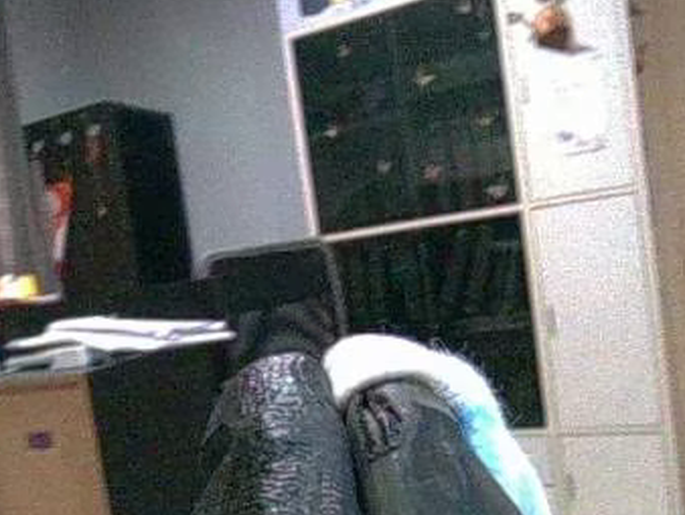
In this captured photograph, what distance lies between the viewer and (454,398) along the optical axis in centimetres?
8.8

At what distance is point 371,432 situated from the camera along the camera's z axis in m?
0.079

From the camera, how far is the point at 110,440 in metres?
0.911

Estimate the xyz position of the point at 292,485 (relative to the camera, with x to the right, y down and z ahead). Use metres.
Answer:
(-0.004, 0.019, 0.067)

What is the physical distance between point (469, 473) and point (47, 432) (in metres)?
0.950

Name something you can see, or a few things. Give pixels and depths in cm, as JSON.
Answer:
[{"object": "pale cloth", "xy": [434, 361], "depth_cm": 9.2}]

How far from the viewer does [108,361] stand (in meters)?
0.958

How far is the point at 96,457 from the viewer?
90.2 cm

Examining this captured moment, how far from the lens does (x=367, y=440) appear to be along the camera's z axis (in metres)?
0.079

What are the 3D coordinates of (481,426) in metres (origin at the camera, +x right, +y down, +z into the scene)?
(0.015, 0.019, 0.091)

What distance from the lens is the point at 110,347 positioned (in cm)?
101.8

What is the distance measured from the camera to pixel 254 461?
0.070 meters
